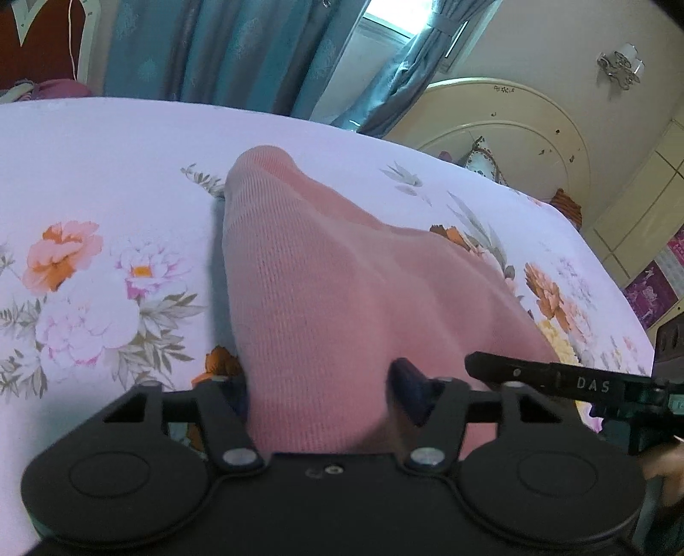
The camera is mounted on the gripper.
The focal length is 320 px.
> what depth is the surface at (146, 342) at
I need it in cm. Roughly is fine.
~15 centimeters
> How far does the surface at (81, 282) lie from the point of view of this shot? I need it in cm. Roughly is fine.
~15 centimeters
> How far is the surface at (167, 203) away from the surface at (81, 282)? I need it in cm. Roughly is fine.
~10 centimeters
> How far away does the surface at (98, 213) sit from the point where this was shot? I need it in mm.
~181 millimeters
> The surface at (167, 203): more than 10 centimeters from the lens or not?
yes
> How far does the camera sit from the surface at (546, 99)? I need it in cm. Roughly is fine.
~111 centimeters
